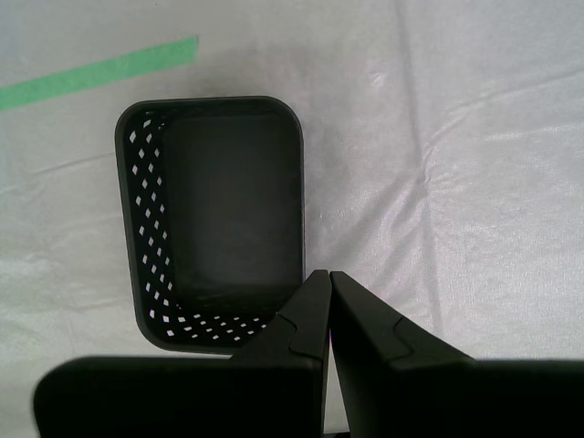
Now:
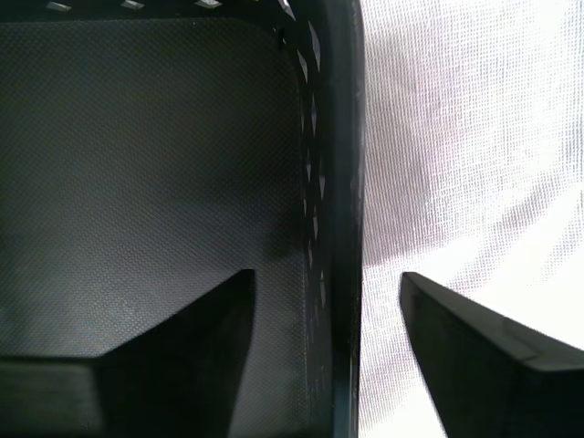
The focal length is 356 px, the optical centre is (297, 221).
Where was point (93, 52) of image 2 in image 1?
[231, 126]
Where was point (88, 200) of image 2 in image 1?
[223, 178]
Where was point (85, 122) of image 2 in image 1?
[225, 150]
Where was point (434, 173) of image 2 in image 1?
[353, 172]
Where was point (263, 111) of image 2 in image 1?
[287, 147]
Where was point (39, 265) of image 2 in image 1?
[202, 202]
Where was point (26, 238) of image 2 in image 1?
[199, 192]
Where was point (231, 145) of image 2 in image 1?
[276, 159]
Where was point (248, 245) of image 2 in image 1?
[280, 198]
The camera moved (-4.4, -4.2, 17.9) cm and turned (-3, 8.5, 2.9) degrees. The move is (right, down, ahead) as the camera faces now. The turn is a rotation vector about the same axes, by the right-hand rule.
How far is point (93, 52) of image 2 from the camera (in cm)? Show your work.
In image 1: (231, 126)
Lens distortion: small
With the camera's turn undone = (231, 126) rotated by (3, -8.5, -2.9) degrees = (167, 106)
Disparity in x = 167 - 93 = 74 px
Pixels from centre = 167 - 297 = -130 px
Depth = (focal length * move right - pixels from centre * move ahead) / disparity = (356 * (-4.4) - (-130) * 17.9) / 74 = (-1566.4 - (-2327)) / 74 = 760.6 / 74 = 10.3 cm
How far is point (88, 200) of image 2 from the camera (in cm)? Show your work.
In image 1: (223, 178)
Lens distortion: small
With the camera's turn undone = (223, 178) rotated by (3, -8.5, -2.9) degrees = (162, 162)
Disparity in x = 162 - 88 = 74 px
Pixels from centre = 162 - 297 = -135 px
Depth = (focal length * move right - pixels from centre * move ahead) / disparity = (356 * (-4.4) - (-135) * 17.9) / 74 = (-1566.4 - (-2416.5)) / 74 = 850.1 / 74 = 11.5 cm
